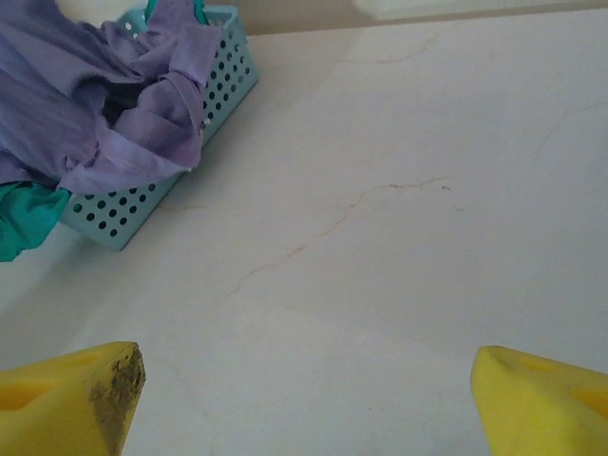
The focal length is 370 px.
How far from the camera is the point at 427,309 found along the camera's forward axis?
0.857ft

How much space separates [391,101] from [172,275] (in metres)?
0.274

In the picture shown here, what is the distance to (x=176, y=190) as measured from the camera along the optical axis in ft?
1.340

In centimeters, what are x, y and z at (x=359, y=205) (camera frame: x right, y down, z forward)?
(5.0, -1.9, 32.3)

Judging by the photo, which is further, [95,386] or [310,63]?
[310,63]

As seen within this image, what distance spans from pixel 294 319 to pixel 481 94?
26.6 cm

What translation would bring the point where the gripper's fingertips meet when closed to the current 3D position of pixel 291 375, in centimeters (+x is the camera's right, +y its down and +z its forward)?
(-0.9, 7.2, 17.3)

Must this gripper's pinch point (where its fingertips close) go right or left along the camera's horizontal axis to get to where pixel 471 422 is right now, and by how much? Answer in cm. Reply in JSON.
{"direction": "right", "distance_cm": 9.9}

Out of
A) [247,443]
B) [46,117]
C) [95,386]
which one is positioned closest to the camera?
[95,386]

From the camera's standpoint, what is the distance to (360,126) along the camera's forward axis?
1.214 feet

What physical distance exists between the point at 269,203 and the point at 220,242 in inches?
2.30

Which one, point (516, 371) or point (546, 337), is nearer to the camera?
point (516, 371)

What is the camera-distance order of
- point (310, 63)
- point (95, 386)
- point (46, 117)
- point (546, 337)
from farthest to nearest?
1. point (310, 63)
2. point (46, 117)
3. point (546, 337)
4. point (95, 386)

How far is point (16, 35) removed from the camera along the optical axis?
297 millimetres

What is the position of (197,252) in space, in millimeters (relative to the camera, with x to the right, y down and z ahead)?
(-100, 23, 354)

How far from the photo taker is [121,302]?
35.1 cm

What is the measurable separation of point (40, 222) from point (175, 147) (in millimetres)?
127

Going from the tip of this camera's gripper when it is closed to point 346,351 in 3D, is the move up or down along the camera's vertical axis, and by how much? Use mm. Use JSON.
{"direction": "down", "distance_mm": 54}

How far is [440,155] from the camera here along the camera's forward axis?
1.062 ft

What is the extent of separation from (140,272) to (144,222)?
60mm

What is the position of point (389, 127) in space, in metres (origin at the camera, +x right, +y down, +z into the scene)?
(0.084, -0.096, 0.358)

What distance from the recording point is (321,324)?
0.917ft

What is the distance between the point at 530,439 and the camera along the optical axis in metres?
0.071

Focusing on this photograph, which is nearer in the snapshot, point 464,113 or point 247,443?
point 247,443

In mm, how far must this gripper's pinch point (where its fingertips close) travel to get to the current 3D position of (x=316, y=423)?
179

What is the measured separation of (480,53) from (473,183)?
0.160 meters

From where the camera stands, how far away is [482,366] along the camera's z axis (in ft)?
0.294
